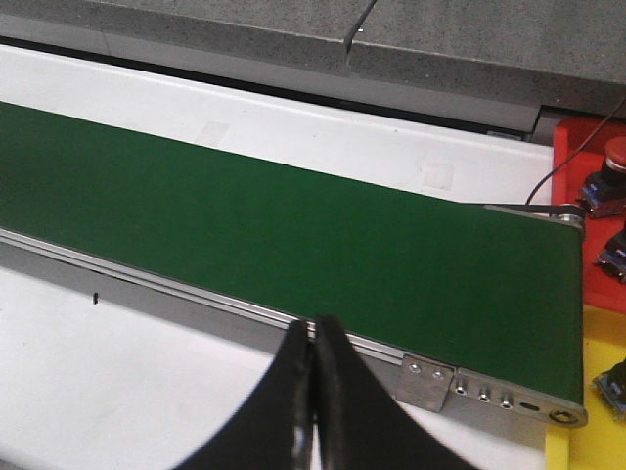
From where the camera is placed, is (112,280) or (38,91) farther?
(38,91)

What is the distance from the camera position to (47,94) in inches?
25.87

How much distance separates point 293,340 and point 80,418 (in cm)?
34.3

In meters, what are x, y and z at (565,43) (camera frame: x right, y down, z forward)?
(0.277, -0.195, 0.527)

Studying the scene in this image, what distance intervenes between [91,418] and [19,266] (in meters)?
0.187

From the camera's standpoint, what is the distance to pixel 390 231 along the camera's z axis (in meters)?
0.393

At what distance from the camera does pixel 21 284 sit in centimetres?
45.7

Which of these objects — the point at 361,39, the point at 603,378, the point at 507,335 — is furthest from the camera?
the point at 361,39

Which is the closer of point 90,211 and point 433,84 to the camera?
point 90,211

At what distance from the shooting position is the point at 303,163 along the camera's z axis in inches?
21.95

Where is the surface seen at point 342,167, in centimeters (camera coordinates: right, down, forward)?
(3.8, -6.4, 55.0)

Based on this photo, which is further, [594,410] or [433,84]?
[433,84]

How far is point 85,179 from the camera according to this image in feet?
1.460

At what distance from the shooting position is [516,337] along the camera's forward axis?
12.92 inches

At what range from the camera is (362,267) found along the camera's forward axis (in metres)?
0.370

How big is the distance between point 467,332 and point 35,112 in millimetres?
478

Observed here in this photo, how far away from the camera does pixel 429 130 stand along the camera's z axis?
588 mm

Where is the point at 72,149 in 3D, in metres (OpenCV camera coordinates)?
(-0.231, -0.072, 0.473)

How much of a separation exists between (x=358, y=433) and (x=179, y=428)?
0.335 metres

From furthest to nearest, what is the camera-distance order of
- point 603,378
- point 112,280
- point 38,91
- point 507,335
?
point 38,91 → point 112,280 → point 603,378 → point 507,335

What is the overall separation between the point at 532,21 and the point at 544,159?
0.162 meters

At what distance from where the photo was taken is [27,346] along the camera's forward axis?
1.354ft

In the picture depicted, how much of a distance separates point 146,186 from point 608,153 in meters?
0.421
